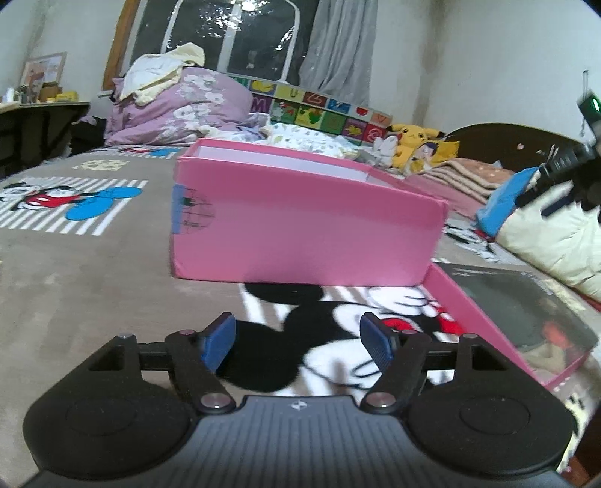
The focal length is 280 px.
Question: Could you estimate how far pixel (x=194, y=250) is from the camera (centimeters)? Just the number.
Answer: 23.1

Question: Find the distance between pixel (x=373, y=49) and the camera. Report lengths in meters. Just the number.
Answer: 1.610

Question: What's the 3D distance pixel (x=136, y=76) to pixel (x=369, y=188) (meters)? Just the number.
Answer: 1.298

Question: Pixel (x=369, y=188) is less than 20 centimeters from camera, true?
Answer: no

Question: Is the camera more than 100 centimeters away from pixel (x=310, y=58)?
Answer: yes

